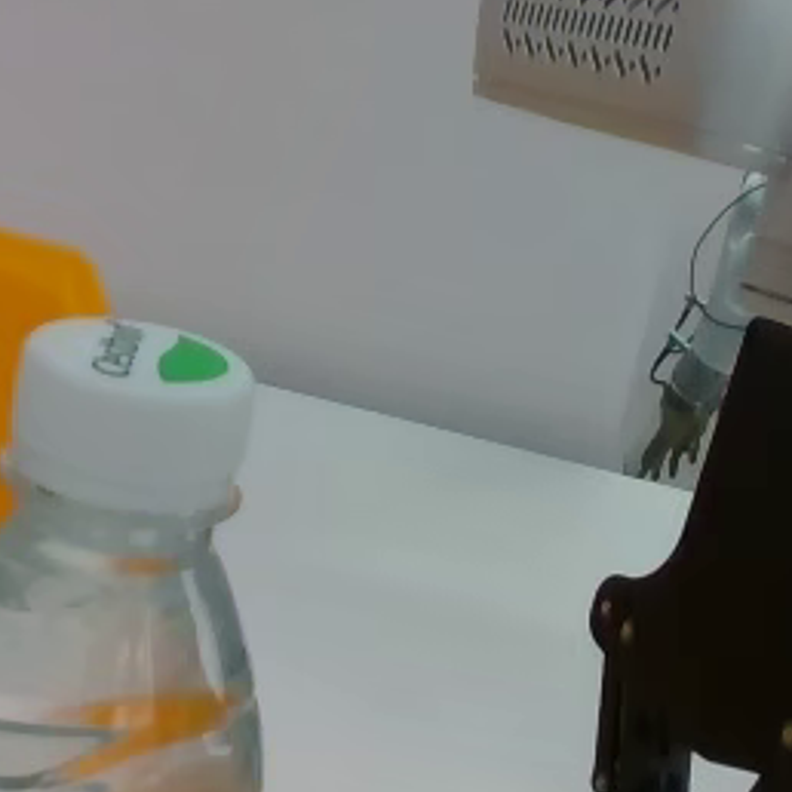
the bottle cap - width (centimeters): 3.0
